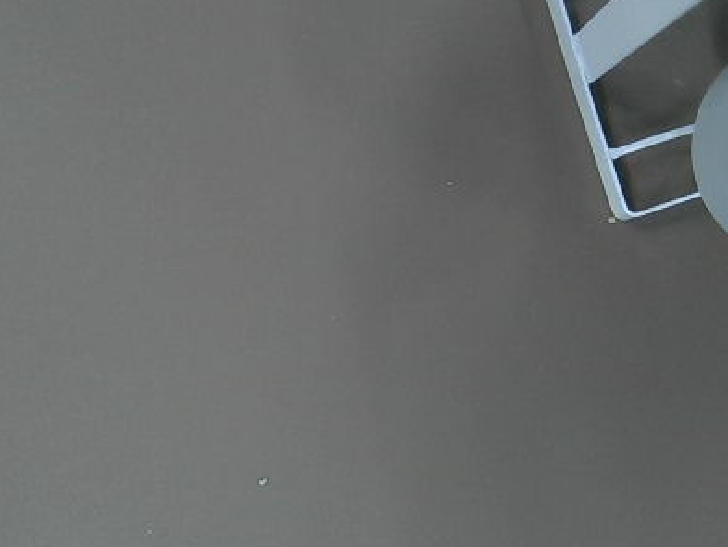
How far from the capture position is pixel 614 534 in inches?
14.20

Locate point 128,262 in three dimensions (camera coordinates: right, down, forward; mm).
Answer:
(-97, -4, 354)

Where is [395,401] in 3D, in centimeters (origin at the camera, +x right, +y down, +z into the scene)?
(1.3, 5.3, 35.8)

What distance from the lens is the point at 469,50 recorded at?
36.3 cm

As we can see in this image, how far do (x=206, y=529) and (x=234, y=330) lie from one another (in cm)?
8.4

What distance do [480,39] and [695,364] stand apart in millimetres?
163

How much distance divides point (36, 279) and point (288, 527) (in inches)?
5.75

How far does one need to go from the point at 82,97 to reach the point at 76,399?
0.123 meters

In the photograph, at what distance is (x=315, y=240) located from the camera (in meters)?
0.358

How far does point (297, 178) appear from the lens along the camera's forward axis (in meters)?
0.358

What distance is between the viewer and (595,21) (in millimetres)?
330

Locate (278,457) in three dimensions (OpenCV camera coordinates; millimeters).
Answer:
(-35, 76, 354)

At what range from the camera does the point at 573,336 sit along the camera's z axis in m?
0.362

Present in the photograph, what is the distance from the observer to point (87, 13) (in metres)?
0.355

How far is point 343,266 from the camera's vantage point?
358 mm

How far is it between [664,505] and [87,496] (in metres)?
0.242

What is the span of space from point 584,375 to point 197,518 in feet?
0.567

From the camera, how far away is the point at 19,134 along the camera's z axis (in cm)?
35.3
